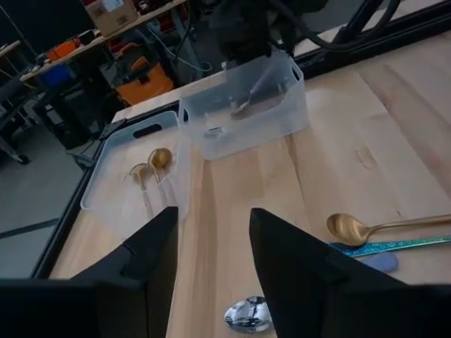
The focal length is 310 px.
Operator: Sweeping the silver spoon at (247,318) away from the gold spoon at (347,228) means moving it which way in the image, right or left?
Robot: left
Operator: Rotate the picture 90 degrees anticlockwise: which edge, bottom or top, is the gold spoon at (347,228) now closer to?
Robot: top
